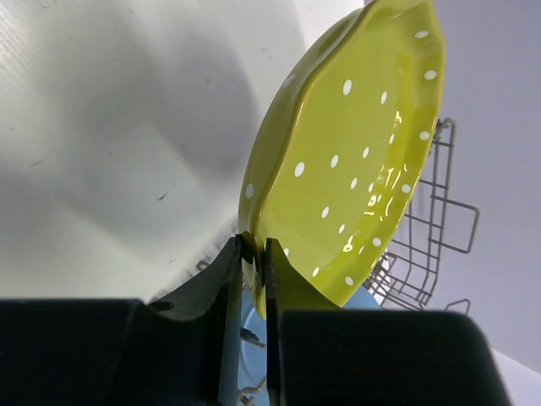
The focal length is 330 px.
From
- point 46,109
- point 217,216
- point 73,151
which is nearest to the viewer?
point 46,109

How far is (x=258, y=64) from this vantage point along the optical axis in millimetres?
362

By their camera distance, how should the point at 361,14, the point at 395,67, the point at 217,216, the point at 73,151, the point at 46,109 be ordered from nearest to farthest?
the point at 361,14 < the point at 395,67 < the point at 46,109 < the point at 73,151 < the point at 217,216

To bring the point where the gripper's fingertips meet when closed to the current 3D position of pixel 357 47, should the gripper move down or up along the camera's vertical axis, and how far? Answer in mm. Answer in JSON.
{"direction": "up", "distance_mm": 91}

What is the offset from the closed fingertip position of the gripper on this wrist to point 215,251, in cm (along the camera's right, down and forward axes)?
(-6.2, 4.1, 26.6)

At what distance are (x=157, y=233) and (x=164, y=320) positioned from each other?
319 millimetres

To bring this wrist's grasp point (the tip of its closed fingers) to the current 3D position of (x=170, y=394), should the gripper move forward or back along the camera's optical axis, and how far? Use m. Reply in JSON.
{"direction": "back", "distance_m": 0.094}

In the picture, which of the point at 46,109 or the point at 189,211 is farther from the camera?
the point at 189,211

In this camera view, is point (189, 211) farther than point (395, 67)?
Yes

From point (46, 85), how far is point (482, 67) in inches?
18.88

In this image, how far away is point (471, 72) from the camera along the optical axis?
43.2cm

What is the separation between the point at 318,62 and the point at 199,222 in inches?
11.26

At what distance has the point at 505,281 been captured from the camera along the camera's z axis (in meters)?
0.69

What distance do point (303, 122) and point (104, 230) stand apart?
0.763 ft

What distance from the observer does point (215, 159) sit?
0.37 metres

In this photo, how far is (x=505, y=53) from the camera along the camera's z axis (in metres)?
0.39

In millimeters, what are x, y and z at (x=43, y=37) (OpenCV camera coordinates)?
(-153, -114, 222)

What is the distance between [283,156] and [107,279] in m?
0.27

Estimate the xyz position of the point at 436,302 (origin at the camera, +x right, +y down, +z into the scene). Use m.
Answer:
(0.479, 0.278, 0.939)

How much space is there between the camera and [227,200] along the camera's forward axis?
1.313 ft

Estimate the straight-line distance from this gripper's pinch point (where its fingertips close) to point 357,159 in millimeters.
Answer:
94

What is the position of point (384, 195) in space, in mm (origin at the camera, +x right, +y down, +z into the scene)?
(91, -7, 262)

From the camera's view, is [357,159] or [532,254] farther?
[532,254]

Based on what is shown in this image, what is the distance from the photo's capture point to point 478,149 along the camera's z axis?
0.51 metres

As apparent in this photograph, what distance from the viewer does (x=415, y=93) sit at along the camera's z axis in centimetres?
21.3

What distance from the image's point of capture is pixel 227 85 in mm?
343

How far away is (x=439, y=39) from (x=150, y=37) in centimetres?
21.8
